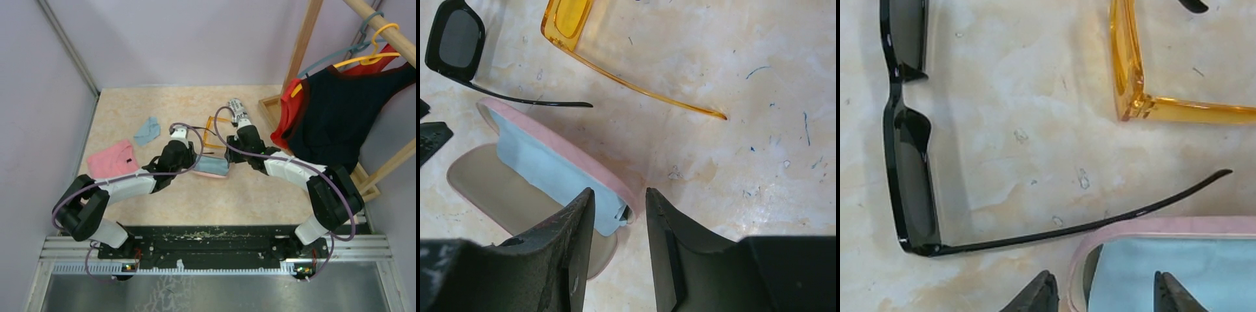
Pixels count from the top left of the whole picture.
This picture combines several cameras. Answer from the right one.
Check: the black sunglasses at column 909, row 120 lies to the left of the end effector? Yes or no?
Yes
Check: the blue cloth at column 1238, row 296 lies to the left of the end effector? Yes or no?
No
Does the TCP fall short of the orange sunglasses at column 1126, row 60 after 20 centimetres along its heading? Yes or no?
No
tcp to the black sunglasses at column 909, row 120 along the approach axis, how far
7.8 centimetres
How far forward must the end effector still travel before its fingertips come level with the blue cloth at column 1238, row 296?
3.3 centimetres
